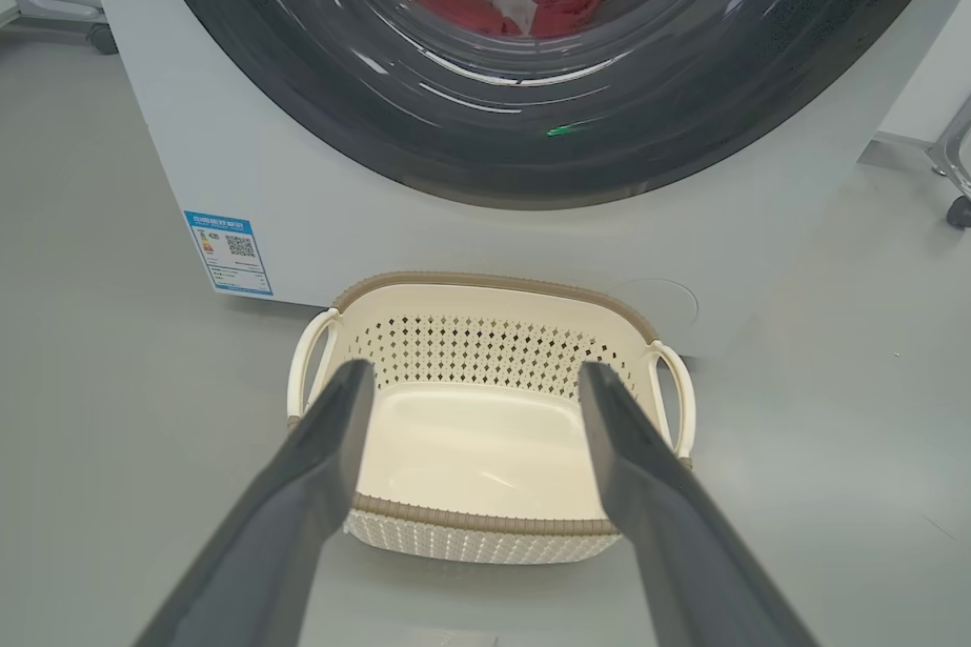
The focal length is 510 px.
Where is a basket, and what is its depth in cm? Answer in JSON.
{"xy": [486, 349], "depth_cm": 53.2}
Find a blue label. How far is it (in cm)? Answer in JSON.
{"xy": [229, 255], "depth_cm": 54.3}
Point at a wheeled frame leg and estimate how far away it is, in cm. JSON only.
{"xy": [963, 207], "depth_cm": 91.0}
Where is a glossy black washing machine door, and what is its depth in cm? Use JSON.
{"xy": [549, 133], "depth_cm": 36.4}
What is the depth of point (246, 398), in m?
0.53
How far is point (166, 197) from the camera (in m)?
0.73
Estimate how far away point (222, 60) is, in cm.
38.7
